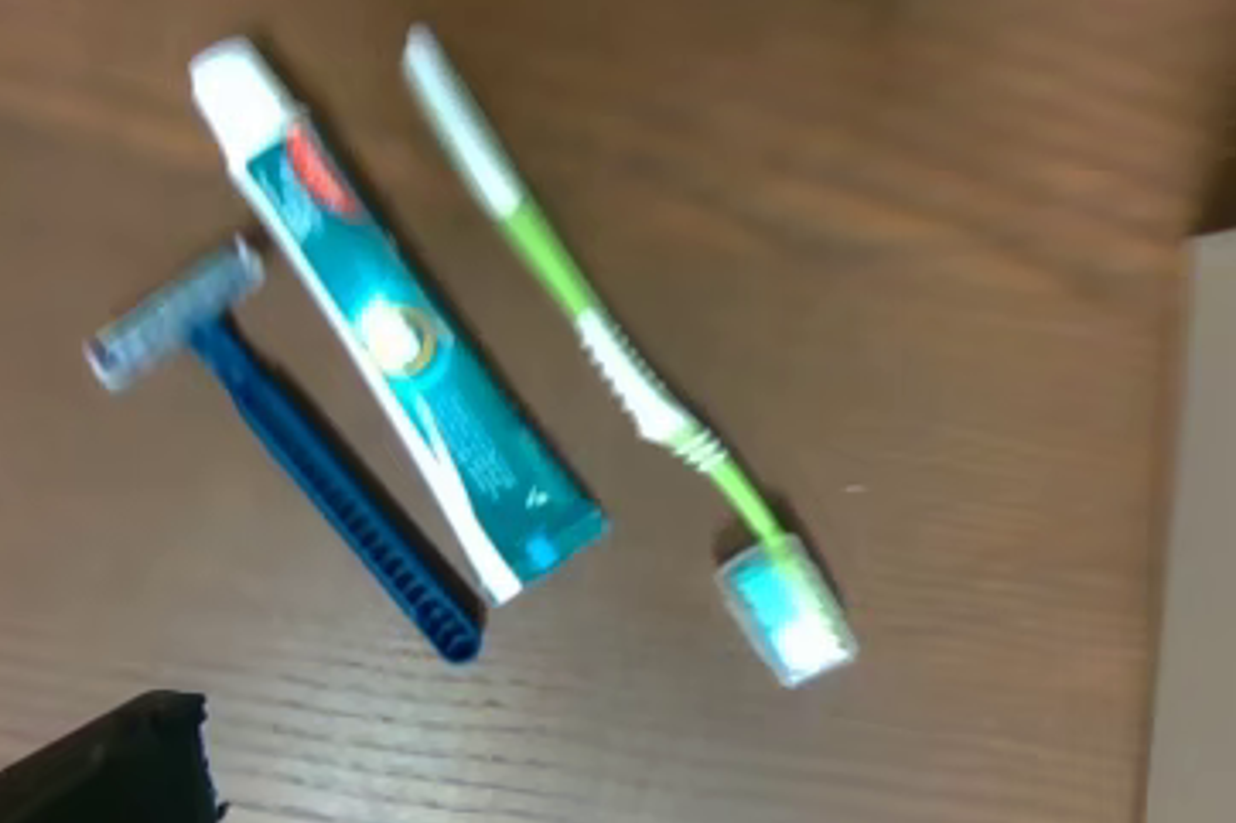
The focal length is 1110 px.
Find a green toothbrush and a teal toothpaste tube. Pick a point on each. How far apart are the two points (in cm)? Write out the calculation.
Green toothbrush: at (783, 602), depth ≈ 29.4 cm
Teal toothpaste tube: at (524, 517), depth ≈ 28.6 cm
Difference across the image ≈ 7.1 cm
Depth difference = 29.4 - 28.6 = 0.8 cm
Total distance = √(difference across the image² + depth difference²) = √(7.1² + 0.8²) = 7.1 cm
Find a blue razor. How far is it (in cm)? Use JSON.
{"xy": [182, 315], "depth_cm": 27.7}
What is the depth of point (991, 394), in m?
0.318
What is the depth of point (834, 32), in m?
0.314
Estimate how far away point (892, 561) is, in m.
0.311
